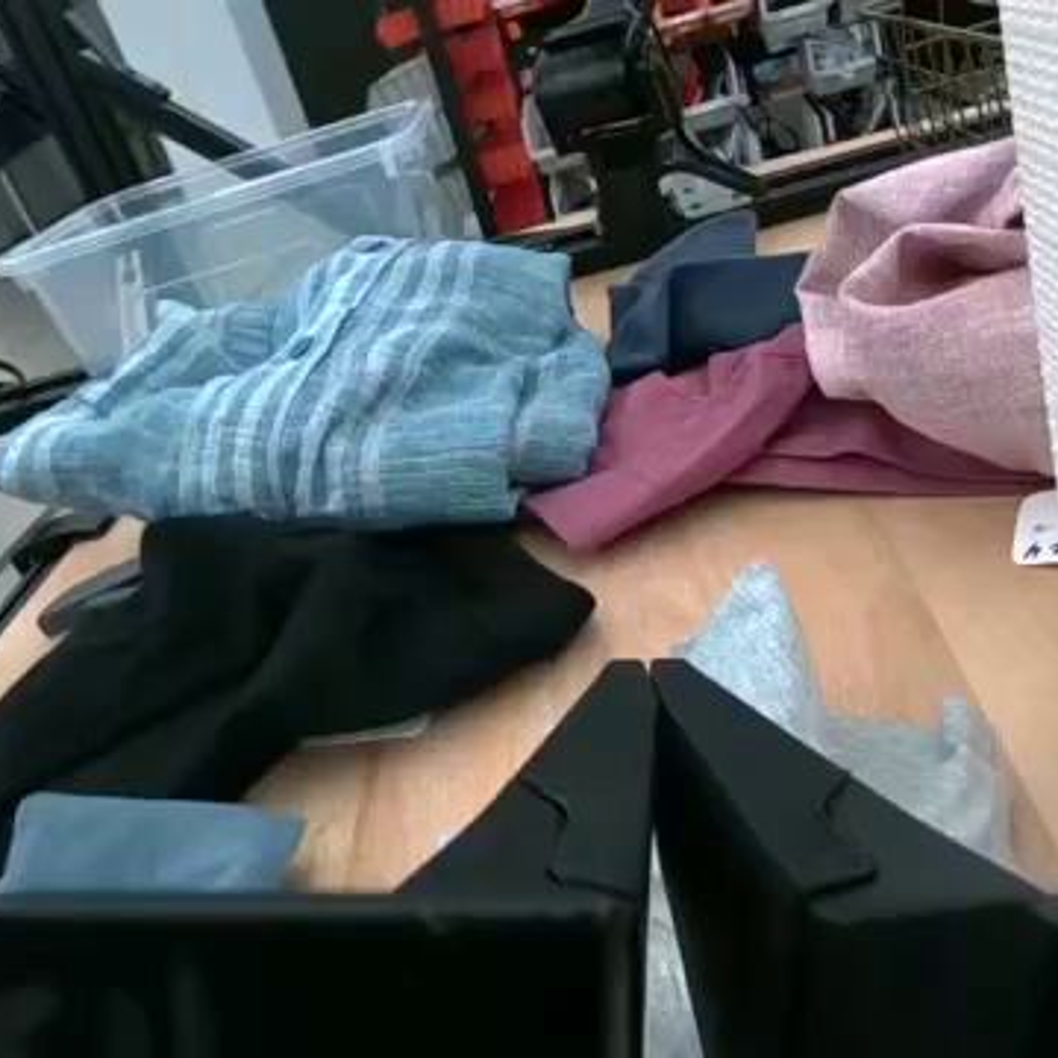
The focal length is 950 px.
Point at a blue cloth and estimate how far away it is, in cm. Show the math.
Location: (95, 841)
Edges: (12, 846), (297, 839)
Size in the image = √((297 - 12)² + (846 - 839)²) = 285 px
Real size ≈ 8.7 cm
Distance = focal length · real size / size in the image = 950 · 8.7 / 285 = 29.0 cm
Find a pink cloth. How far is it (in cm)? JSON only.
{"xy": [912, 283], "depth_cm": 36.0}
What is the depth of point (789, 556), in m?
0.338
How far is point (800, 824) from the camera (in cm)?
6.5
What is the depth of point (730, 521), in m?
0.364
